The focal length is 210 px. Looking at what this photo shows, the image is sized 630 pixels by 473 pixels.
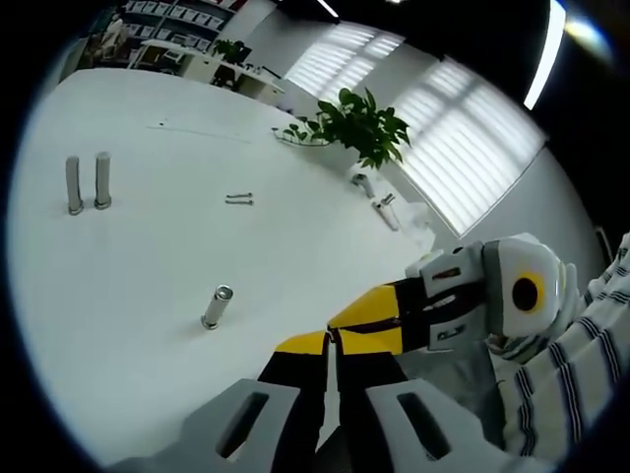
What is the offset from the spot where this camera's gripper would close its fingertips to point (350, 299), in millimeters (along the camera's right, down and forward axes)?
(34, 38, 222)

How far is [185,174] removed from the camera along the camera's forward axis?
26.0 centimetres

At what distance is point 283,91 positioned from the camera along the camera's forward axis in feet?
8.287

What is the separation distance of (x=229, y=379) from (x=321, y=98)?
136.59 inches

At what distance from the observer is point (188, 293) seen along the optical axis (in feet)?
0.554

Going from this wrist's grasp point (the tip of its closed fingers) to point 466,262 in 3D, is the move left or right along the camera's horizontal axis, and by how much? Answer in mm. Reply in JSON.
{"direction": "right", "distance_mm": 99}

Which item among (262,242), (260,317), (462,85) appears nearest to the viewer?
(260,317)

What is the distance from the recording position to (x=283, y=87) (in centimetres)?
302.3

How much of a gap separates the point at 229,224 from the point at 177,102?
47.5 centimetres

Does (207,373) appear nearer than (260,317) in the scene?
Yes

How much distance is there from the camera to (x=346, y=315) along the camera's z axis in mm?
125

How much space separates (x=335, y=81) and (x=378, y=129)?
2.754 metres

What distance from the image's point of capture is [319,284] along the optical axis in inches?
12.29

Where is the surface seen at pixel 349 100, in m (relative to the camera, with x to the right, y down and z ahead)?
(0.084, -0.555, 0.686)

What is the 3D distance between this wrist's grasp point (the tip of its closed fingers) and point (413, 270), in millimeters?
69

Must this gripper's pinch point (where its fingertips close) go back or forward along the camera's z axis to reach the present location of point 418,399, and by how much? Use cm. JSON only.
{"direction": "back", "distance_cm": 6.9}

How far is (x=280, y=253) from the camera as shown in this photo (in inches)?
11.81

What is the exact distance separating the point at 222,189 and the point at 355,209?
44.2 cm

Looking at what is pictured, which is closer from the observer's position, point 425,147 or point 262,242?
point 262,242

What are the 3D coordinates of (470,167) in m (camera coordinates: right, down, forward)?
(1.562, -0.815, 1.815)

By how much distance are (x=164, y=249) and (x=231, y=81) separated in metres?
4.028

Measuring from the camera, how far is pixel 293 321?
0.236 meters

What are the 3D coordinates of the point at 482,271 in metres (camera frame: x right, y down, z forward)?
(0.120, 0.024, 0.129)

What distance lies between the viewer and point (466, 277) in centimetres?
12.9

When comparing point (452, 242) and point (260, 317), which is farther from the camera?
point (452, 242)

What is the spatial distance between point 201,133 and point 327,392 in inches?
20.91

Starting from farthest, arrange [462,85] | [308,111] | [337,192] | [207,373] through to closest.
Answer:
[308,111] → [462,85] → [337,192] → [207,373]
